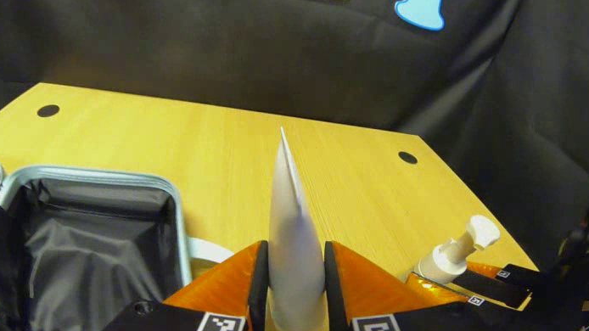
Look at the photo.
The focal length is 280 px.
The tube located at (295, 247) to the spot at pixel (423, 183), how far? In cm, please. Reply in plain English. Straight-line distance, the tube located at (295, 247) to the spot at pixel (423, 183): 53.0 centimeters.
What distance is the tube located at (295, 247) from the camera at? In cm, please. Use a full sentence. The depth of the tube located at (295, 247) is 11.1 centimeters.
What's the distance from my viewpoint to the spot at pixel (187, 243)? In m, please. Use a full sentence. In camera coordinates, the spot at pixel (187, 243) has a depth of 0.237 meters.
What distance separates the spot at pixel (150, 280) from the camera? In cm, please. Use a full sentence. The spot at pixel (150, 280) is at a depth of 23.4 centimeters.
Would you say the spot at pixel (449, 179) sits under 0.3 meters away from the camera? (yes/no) No.
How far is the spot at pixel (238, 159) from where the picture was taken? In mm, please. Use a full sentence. The camera is separated from the spot at pixel (238, 159) by 469 millimeters.
